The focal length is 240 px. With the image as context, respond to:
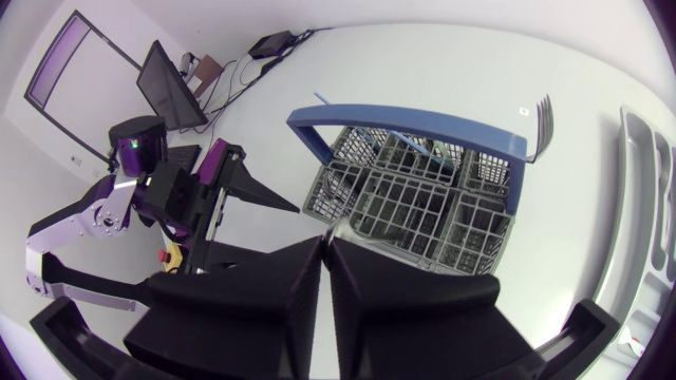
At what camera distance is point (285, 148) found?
0.557 m

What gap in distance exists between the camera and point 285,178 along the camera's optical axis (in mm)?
508

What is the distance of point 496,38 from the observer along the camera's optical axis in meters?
0.384

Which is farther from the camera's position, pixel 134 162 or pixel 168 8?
pixel 168 8

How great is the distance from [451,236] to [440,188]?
0.153ft

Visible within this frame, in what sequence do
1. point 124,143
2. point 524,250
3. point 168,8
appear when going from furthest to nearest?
point 168,8, point 524,250, point 124,143

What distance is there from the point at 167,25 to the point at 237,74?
1.484 m

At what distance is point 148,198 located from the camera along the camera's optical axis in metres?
0.164

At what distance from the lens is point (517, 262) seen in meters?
0.221

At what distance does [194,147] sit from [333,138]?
2.057ft

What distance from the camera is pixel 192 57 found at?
1083mm

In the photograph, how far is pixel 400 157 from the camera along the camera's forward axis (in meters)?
0.253

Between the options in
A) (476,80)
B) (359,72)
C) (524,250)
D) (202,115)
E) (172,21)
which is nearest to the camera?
(524,250)

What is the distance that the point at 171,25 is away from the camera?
1.503 m

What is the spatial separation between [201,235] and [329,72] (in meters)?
0.562

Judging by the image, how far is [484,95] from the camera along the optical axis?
350 millimetres

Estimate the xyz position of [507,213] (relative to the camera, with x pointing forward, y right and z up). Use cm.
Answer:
(16.4, 15.5, -3.1)

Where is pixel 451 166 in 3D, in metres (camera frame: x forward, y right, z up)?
(0.216, 0.122, 0.012)

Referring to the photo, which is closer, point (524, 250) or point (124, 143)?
point (124, 143)

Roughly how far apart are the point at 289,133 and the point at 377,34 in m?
0.399

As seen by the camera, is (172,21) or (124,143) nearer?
(124,143)

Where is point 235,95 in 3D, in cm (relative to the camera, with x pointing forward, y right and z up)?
(92.1, -39.4, 34.9)

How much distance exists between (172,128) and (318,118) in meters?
1.237
